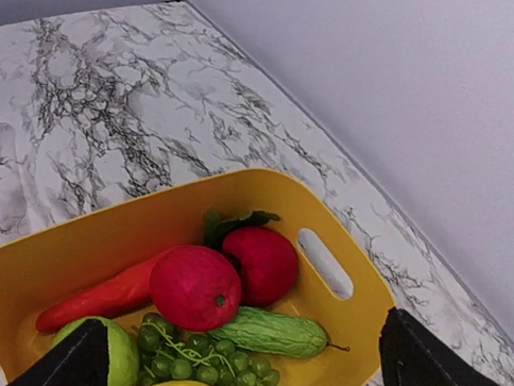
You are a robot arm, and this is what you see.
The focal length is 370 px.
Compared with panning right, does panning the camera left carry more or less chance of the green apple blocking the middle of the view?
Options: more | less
more
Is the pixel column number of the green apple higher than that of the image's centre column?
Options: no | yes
no
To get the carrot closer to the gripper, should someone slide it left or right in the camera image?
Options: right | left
right
